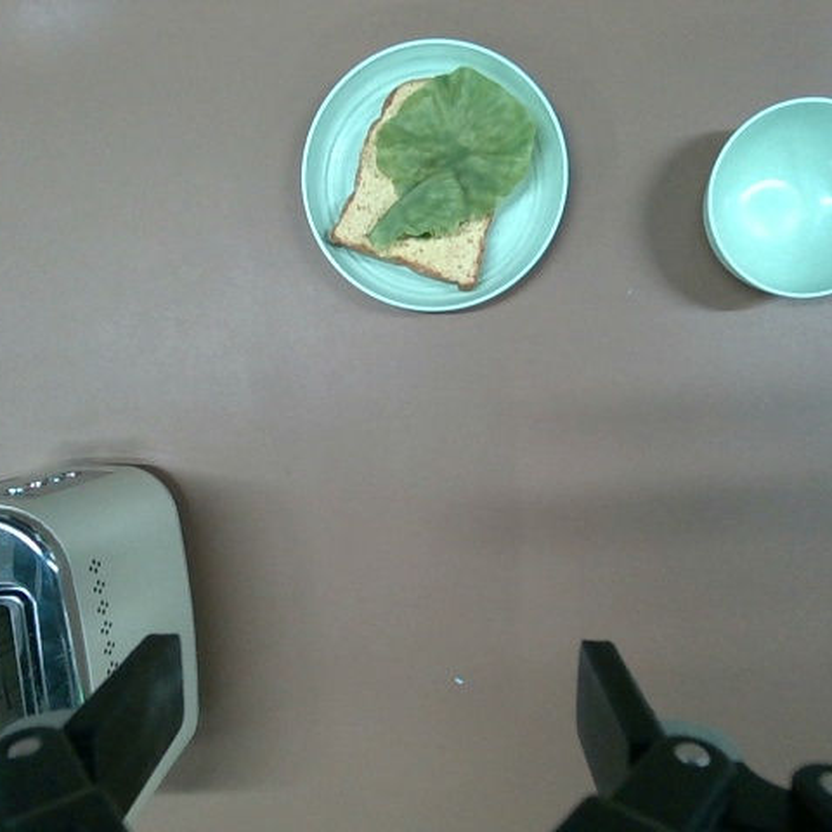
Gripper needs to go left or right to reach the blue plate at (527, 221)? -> My answer: right.
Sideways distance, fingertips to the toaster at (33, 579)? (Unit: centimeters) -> Best guess: 21.3 centimeters to the left.
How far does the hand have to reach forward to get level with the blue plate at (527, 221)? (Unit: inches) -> 14.4 inches ahead.
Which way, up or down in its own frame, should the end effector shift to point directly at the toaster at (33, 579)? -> The gripper should go down.
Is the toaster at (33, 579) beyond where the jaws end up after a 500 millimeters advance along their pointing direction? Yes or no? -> no
